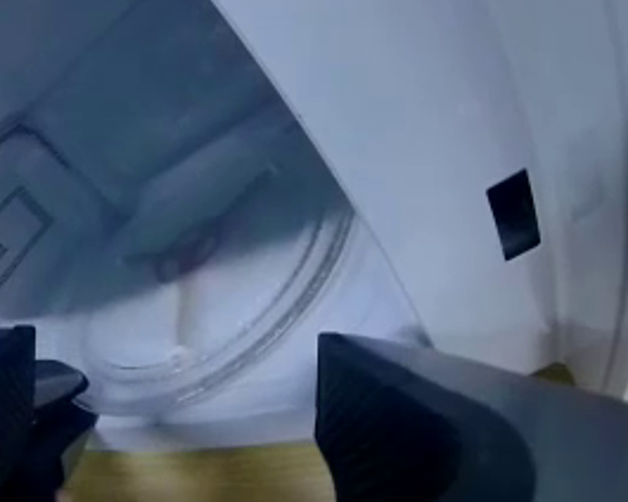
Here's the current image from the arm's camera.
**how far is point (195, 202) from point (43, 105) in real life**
About 21.0 cm.

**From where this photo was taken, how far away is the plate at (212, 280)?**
About 22.0 cm.

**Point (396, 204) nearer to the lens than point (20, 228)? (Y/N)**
Y.

